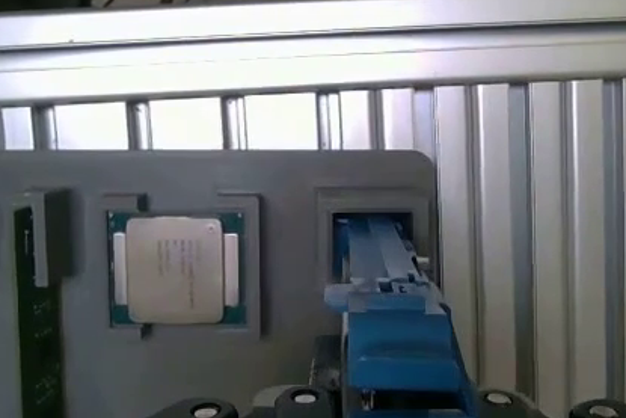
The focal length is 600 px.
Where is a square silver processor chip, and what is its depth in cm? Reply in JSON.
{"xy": [175, 254], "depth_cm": 23.2}
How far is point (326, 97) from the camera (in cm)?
25.3
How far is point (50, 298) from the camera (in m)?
0.234
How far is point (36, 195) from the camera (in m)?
0.218
